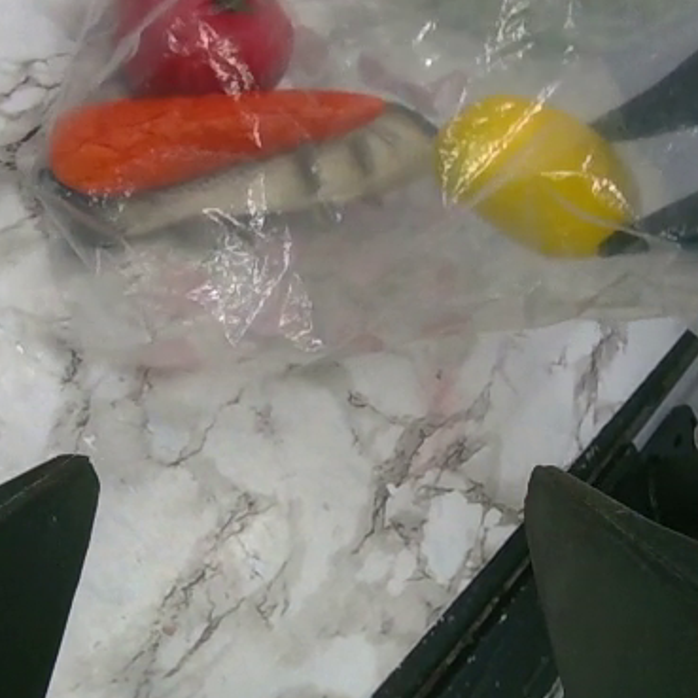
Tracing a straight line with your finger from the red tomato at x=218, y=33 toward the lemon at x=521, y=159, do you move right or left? Right
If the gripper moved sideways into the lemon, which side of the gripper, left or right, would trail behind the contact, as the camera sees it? Left
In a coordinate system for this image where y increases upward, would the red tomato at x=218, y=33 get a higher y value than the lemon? Yes
